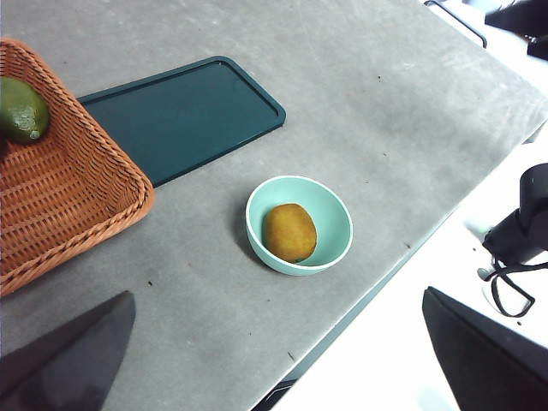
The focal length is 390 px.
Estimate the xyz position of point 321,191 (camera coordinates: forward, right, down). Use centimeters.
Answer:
(45.8, 4.9, -1.7)

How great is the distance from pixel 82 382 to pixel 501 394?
3.81 inches

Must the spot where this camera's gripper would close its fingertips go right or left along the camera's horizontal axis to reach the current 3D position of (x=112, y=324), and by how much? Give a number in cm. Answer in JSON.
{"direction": "left", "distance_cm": 4.7}

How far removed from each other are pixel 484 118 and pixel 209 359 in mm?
666

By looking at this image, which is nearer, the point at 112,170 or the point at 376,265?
the point at 112,170

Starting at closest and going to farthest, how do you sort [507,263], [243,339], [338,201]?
[243,339] → [338,201] → [507,263]

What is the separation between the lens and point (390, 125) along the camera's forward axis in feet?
2.14

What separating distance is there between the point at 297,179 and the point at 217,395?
239mm

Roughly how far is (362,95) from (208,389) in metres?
0.53

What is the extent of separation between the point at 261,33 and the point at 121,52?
0.25 meters

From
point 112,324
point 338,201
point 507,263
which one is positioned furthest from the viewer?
point 507,263

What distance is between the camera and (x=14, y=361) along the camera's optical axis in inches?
3.19

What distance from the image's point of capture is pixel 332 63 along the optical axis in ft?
2.34

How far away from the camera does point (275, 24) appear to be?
29.06 inches

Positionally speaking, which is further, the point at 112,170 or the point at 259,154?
the point at 259,154

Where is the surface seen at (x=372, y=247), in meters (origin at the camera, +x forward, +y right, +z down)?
(0.495, 0.116, 0.053)

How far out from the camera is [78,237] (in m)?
0.33

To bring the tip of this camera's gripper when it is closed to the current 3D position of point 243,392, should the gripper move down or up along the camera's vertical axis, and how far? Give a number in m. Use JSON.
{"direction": "down", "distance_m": 0.142}

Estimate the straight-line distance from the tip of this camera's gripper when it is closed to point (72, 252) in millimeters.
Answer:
273

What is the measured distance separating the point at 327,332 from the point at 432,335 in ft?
1.04

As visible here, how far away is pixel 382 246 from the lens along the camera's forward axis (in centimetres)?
50.1

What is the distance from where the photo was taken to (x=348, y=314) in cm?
43.6

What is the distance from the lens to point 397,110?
0.69m

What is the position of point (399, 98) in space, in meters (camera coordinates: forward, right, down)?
(0.705, 0.215, -0.194)

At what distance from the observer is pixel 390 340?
42.9 cm

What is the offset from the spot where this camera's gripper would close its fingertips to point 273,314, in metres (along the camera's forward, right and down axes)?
(0.286, -0.008, 0.085)

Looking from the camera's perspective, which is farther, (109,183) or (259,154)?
(259,154)
